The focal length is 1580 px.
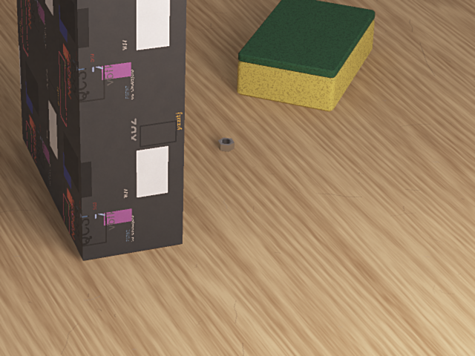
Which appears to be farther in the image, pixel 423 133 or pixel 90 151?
pixel 423 133

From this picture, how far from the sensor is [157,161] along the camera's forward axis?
2.974 ft

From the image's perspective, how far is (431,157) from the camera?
3.418ft

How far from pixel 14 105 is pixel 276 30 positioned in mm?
194

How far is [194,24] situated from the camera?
3.955 feet

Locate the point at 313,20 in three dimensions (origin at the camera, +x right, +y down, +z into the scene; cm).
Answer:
(5.5, -11.4, 114.3)

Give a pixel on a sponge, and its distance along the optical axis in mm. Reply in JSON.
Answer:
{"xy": [306, 53], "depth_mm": 1095}

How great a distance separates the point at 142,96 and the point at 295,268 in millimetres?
138

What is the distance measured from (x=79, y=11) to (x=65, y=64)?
0.054 meters

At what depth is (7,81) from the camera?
1.116m

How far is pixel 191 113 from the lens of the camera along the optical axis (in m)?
1.083

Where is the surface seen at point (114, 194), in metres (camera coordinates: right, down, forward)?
(-0.071, 0.010, 0.908)

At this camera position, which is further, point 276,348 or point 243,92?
point 243,92

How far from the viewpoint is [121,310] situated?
2.897ft

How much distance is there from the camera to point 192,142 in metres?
1.050

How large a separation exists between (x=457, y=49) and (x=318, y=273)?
32.5cm

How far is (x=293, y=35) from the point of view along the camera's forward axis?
1.119 metres

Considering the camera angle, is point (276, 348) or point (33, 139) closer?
point (276, 348)
